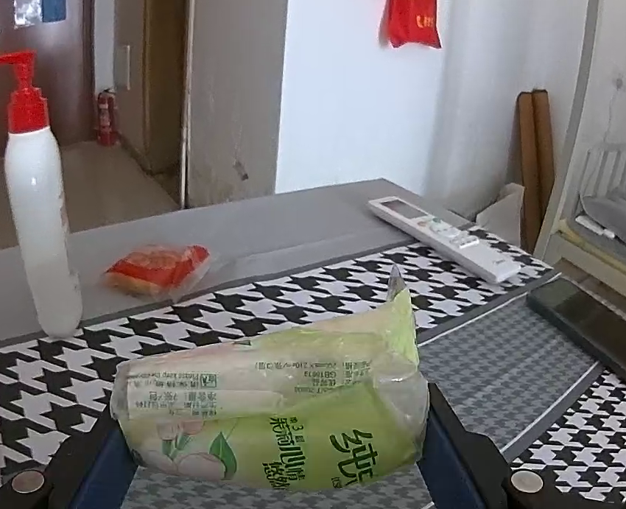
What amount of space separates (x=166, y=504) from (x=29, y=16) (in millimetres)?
3771

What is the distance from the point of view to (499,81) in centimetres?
188.6

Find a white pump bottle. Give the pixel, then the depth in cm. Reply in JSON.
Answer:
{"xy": [41, 201], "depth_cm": 24.6}

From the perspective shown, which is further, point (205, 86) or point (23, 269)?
point (205, 86)

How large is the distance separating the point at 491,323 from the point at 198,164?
6.044 ft

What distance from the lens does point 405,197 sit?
613 millimetres

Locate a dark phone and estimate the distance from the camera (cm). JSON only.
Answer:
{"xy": [605, 341], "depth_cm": 33.6}

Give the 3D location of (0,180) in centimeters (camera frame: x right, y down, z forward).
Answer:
(-210.2, -52.5, 251.9)

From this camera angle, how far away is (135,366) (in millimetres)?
102

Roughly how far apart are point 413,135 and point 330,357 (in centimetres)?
174.3

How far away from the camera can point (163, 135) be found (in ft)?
8.682

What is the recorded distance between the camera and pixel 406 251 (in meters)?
0.468

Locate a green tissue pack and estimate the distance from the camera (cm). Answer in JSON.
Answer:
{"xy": [273, 407], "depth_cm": 9.5}

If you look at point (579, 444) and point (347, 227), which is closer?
point (579, 444)

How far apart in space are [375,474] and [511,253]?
457 mm

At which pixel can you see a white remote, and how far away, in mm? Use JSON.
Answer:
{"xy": [446, 238], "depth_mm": 461}

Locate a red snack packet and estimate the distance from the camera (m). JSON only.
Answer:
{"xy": [159, 267], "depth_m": 0.348}

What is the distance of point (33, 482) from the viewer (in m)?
0.068

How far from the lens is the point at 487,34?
171.2cm

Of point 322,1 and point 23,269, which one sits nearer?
point 23,269

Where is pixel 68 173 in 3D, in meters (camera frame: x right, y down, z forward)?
(-1.629, -0.561, 2.705)

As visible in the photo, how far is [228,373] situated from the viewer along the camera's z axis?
0.323ft
